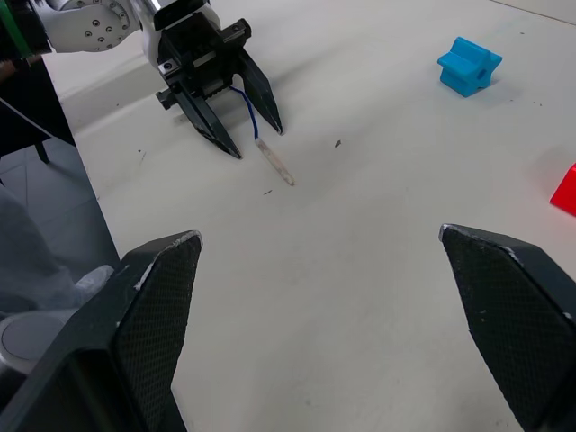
camera to the surface at (401, 369) distance pls
Options: 74 mm | 36 mm | 151 mm
-> 151 mm
How far does the camera sit from the surface at (319, 411)?
Options: 147 mm | 78 mm
-> 147 mm
How far off is the surface at (321, 351) from whoever took this picture?
Options: 163 mm | 273 mm
-> 163 mm
From where this photo was taken, how far away is the surface at (365, 335)?
Options: 236 mm | 164 mm | 341 mm
-> 164 mm
